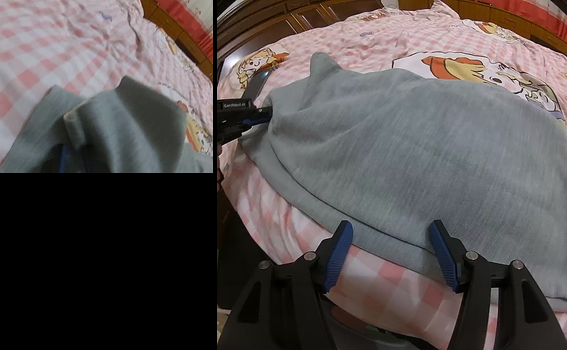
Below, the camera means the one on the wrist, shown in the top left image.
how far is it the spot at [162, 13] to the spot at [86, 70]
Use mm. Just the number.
2268
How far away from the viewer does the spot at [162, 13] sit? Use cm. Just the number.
196.9
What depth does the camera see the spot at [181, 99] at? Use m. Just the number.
0.431
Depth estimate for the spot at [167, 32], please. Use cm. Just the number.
209.9
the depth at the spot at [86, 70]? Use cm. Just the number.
20.5
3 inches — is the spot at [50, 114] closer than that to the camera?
no
